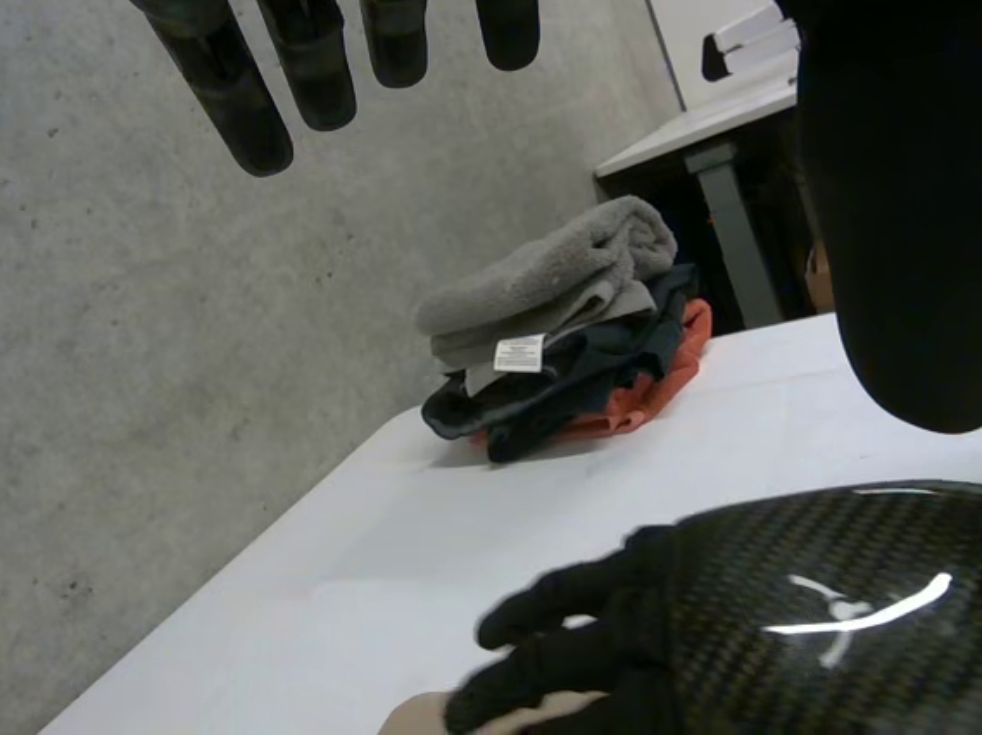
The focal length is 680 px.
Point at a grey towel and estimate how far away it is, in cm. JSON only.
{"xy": [556, 285], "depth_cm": 55.6}
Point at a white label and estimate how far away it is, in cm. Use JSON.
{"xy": [518, 354], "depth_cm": 58.2}
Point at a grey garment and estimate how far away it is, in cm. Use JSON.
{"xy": [634, 299], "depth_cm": 55.6}
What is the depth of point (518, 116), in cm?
145.5
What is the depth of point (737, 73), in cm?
227.2
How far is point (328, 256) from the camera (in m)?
0.899
